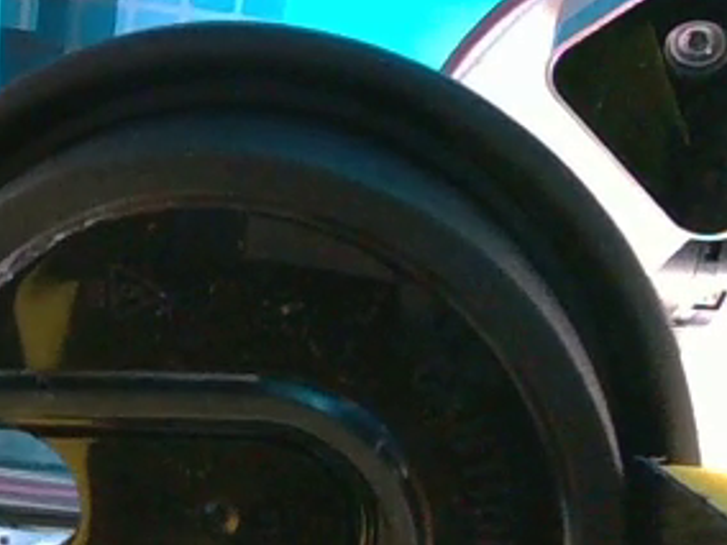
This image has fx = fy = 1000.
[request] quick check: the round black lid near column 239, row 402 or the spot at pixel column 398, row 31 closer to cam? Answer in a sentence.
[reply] When the round black lid near column 239, row 402 and the spot at pixel column 398, row 31 are compared by distance to the camera, the closer is the round black lid near column 239, row 402.
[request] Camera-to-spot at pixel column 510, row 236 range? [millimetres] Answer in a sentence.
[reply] The camera sees the spot at pixel column 510, row 236 at a depth of 94 mm.
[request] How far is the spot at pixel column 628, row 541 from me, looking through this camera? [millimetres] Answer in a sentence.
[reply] As far as I can tell, the spot at pixel column 628, row 541 is 101 mm from the camera.
